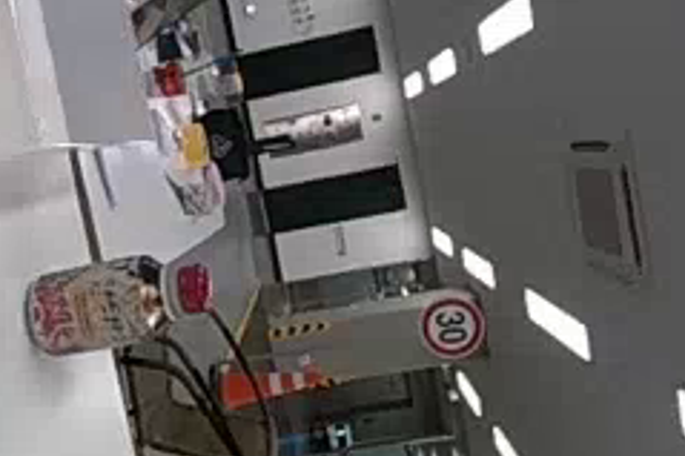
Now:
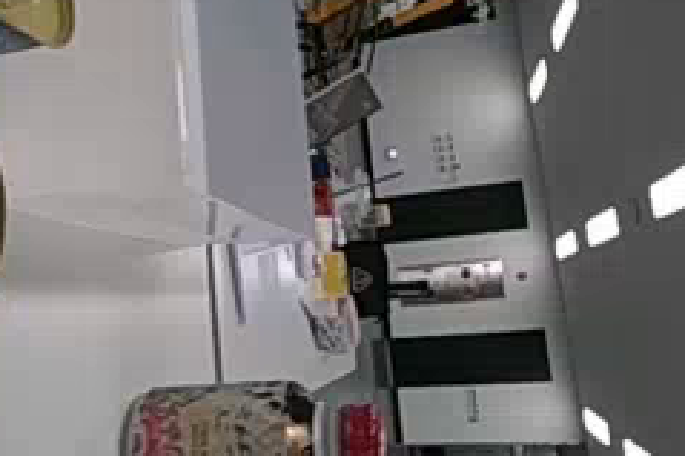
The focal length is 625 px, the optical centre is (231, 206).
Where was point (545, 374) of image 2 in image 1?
[401, 203]
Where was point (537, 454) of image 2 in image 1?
[397, 272]
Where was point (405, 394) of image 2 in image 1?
[281, 238]
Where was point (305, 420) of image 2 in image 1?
[152, 280]
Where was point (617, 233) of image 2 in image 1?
[454, 71]
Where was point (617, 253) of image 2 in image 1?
[455, 90]
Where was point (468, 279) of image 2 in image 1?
[329, 126]
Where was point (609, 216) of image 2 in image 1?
[447, 56]
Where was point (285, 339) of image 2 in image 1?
[152, 213]
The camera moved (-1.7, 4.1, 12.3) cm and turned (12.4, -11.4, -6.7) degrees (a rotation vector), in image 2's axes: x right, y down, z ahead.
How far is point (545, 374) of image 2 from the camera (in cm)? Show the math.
Same point in image 1: (401, 203)
Lens distortion: small
Without the rotation = (401, 203) rotated by (-12.4, 11.4, 6.7) degrees = (542, 376)
Parallax in x = 542 - 545 = -3 px, too small to triangulate
Depth by eye ≈ 727.0 cm
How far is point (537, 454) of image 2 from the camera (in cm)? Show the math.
Same point in image 1: (397, 272)
Lens distortion: small
Without the rotation = (397, 272) rotated by (-12.4, 11.4, 6.7) degrees = (534, 456)
Parallax in x = 534 - 537 = -3 px, too small to triangulate
Depth by eye ≈ 726.5 cm
